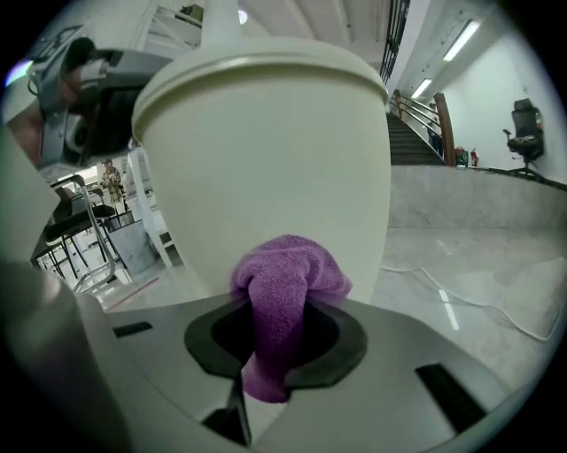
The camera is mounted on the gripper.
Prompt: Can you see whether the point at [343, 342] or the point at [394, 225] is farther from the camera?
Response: the point at [394, 225]

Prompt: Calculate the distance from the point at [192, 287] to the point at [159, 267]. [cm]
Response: 36.8 centimetres

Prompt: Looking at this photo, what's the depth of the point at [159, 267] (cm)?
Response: 57.4 centimetres

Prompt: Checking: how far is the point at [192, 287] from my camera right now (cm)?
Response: 42.9 centimetres

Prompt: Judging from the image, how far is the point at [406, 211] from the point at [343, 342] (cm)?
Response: 71.4 centimetres

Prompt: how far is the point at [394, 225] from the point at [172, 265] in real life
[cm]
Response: 116.8 centimetres

